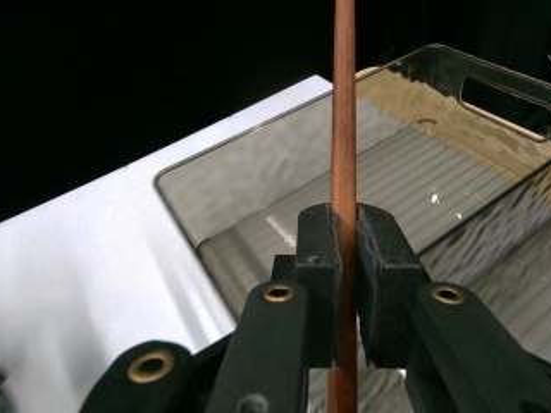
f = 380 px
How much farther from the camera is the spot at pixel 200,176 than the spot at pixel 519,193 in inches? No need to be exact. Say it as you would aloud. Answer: three inches
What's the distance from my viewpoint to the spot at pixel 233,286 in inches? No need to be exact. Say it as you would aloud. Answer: eleven inches
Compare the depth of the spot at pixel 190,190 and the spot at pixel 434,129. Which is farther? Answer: the spot at pixel 434,129
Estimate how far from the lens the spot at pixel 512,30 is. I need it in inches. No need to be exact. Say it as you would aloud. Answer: forty-one inches
